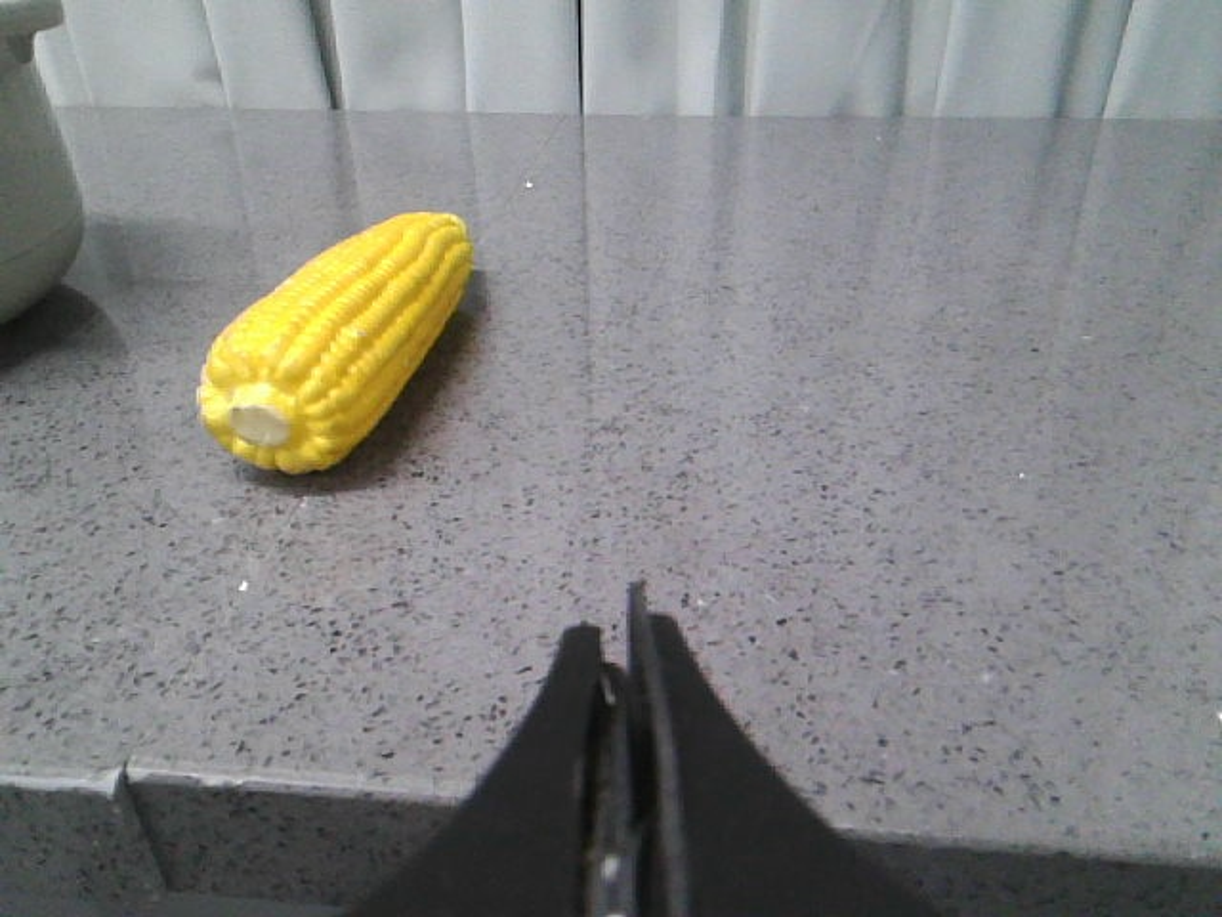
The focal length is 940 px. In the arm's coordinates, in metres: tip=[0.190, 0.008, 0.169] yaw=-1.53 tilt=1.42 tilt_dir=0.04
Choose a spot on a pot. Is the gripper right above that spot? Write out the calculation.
Pot: at (35, 172)
Spot straight below the gripper: below the picture
Gap right in the picture ≈ -0.216 m
Gap up in the picture ≈ 0.272 m
Picture right, in the arm's axes = (cos(yaw), sin(yaw)) = (cos(-1.53), sin(-1.53)) = (0.041, -0.999)
Picture up, in the arm's axes = (-sin(yaw), cos(yaw)) = (0.999, 0.041)
Move = gap right * picture right + gap up * picture up = -0.216 * (0.041, -0.999) + 0.272 * (0.999, 0.041) = (0.263, 0.227) m
Target = tip + move = (0.190, 0.008) + (0.263, 0.227) = (0.453, 0.235) m
Length of the move = sqrt(0.263^2 + 0.227^2) = 0.347 m
Lined up (within 0.02 m)? 0.347 >= 0.02, so no
